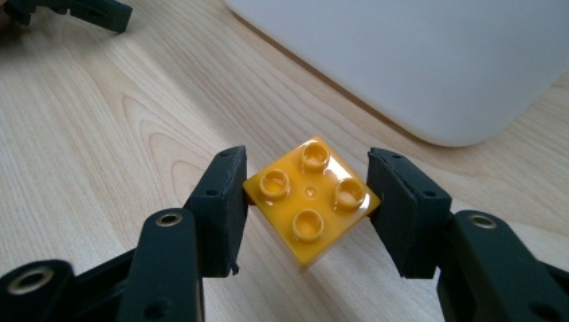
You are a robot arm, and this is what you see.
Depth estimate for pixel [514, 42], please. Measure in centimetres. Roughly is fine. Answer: ~10 cm
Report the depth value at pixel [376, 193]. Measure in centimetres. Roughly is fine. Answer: ~10 cm
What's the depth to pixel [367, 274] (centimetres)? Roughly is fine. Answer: ~14 cm
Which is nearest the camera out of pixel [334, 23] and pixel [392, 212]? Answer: Pixel [392, 212]
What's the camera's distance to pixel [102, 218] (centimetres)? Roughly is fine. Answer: ~16 cm
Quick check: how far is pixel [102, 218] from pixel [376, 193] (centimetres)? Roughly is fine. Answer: ~15 cm
